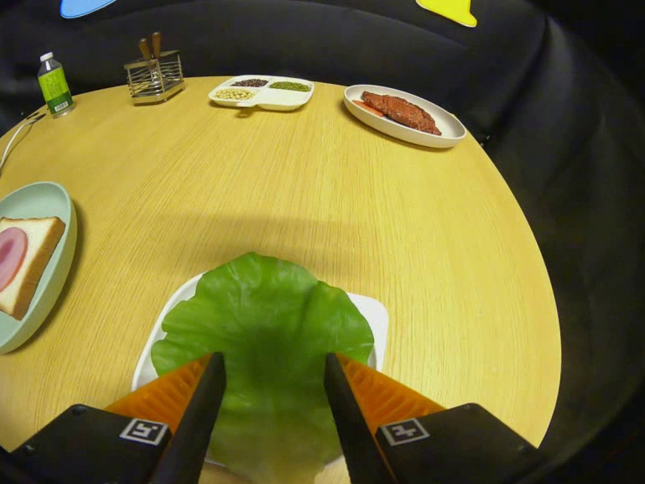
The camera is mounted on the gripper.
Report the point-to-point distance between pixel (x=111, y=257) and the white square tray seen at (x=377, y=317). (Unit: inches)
It comes to 8.4 inches.
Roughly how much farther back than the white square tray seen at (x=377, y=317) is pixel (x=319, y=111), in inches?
It's 7.8 inches farther away.
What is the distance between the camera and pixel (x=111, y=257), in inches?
Looks like 6.9 inches.
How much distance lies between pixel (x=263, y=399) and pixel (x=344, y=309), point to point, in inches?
Somewhere around 3.0 inches.
